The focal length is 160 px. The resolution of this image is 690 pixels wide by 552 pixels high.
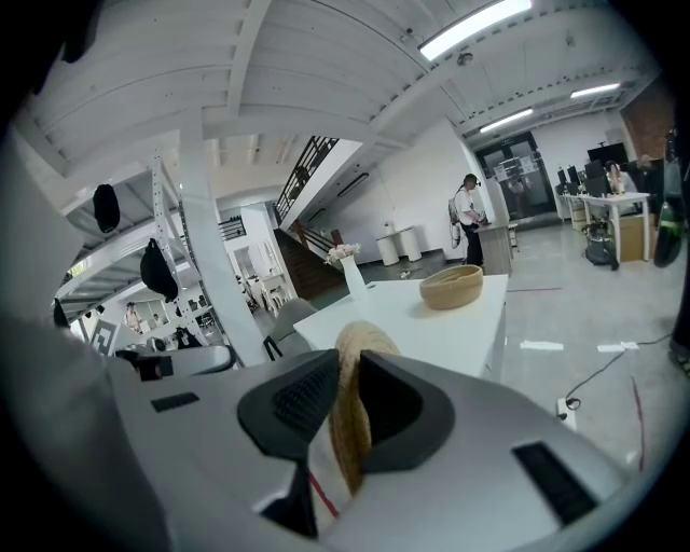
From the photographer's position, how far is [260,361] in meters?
1.071

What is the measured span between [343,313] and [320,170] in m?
3.790

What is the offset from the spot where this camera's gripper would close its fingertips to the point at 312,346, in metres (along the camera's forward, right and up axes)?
(0.475, -0.134, -0.233)

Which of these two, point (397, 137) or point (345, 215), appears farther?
point (345, 215)

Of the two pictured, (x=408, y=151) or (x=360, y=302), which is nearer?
(x=360, y=302)

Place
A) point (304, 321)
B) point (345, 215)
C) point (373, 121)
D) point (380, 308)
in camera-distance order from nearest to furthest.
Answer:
point (380, 308) → point (304, 321) → point (373, 121) → point (345, 215)

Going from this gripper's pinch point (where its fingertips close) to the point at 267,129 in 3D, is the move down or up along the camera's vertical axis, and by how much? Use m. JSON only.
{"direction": "up", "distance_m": 1.606}

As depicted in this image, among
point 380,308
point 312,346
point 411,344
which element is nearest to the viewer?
point 411,344

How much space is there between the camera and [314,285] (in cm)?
390.4

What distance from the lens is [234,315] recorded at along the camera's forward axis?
1020 millimetres

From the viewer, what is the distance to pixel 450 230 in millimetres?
2939

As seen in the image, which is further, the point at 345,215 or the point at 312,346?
the point at 345,215

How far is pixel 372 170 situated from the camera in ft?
12.212

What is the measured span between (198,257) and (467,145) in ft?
16.441

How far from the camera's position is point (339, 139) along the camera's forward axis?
272.3 centimetres

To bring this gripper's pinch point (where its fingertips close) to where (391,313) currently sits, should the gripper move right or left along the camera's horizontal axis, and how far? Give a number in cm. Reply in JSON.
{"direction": "right", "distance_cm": 16.7}

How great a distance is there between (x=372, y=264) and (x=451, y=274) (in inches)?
163.83

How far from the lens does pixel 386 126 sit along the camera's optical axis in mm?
2236

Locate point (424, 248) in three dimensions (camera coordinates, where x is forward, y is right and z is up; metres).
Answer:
(3.531, 1.724, 0.538)

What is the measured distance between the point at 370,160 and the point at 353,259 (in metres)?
3.672

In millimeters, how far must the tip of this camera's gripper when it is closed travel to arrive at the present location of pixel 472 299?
512

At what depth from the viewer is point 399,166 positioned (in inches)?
125.58

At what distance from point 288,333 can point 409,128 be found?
12.456 feet

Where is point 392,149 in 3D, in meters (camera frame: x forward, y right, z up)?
(3.108, 0.989, 2.771)

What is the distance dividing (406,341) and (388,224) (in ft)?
12.658

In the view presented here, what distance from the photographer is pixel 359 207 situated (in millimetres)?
4474

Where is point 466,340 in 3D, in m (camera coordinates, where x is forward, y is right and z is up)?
(0.312, 0.270, -0.157)
